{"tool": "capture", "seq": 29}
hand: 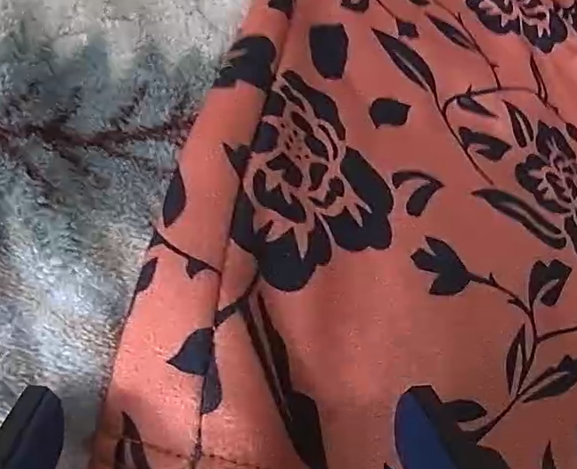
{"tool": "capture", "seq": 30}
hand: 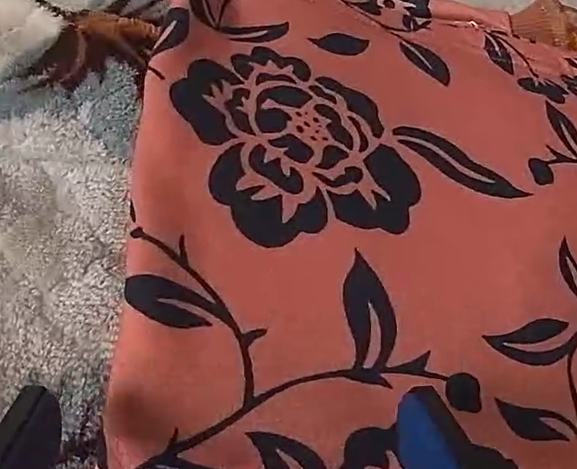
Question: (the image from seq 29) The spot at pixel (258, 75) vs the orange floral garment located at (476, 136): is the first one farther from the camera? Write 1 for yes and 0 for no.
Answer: 0

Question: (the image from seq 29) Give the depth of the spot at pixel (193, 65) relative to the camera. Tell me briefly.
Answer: 159mm, roughly.

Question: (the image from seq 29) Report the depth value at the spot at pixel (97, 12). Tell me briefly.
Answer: Roughly 146mm.

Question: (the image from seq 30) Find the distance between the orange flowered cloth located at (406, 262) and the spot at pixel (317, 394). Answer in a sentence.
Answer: The distance is about 48mm.

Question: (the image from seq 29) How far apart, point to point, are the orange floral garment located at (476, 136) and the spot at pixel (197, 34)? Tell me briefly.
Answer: 113mm or so.

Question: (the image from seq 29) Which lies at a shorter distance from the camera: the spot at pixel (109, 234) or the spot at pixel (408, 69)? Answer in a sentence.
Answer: The spot at pixel (109, 234) sits closer.

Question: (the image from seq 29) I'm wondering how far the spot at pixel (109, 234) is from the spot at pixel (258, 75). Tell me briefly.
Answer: 65mm

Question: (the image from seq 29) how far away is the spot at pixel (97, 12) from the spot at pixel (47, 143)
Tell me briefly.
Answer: Roughly 48mm.

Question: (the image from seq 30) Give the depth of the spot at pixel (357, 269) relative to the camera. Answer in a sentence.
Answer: The camera is 150mm from the spot at pixel (357, 269).

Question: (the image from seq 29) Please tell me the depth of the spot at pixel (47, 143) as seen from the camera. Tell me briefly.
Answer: Looks like 126mm.

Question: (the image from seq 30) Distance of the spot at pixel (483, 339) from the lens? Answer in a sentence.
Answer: Its depth is about 147mm.

